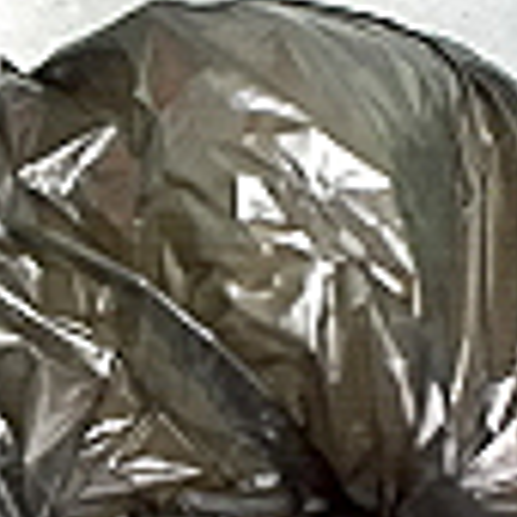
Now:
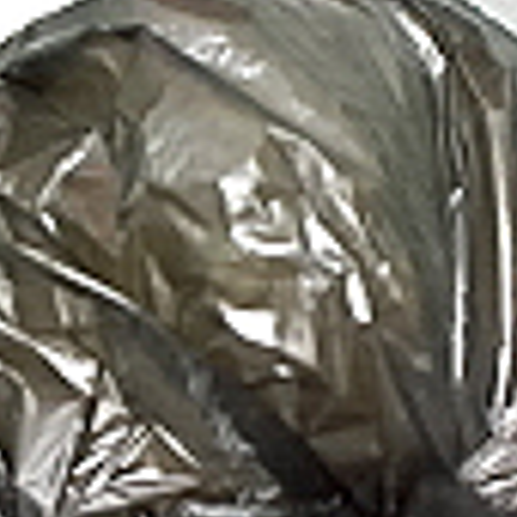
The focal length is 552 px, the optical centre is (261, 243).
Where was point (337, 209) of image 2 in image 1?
moved
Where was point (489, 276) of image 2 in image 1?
moved
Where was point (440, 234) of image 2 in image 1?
moved
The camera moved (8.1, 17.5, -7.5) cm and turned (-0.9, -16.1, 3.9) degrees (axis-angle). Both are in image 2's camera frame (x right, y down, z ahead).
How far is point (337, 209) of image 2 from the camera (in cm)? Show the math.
In image 1: it moved, so can't triangulate
Depth by eye ≈ 12.1 cm
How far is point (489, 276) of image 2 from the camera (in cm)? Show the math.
In image 1: it moved, so can't triangulate
Depth by eye ≈ 12.7 cm
